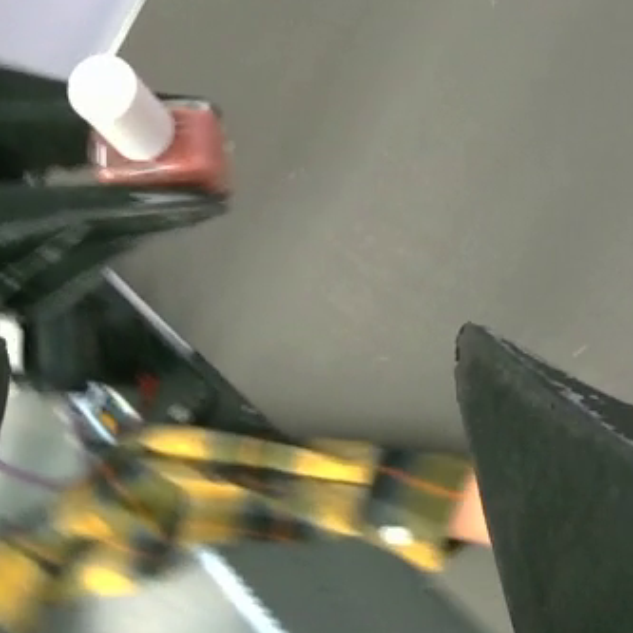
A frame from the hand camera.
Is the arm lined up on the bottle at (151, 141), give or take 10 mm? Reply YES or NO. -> NO
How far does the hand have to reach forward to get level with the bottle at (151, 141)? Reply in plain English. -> The remaining forward travel before the fingers are even with the bottle at (151, 141) is 60 mm.
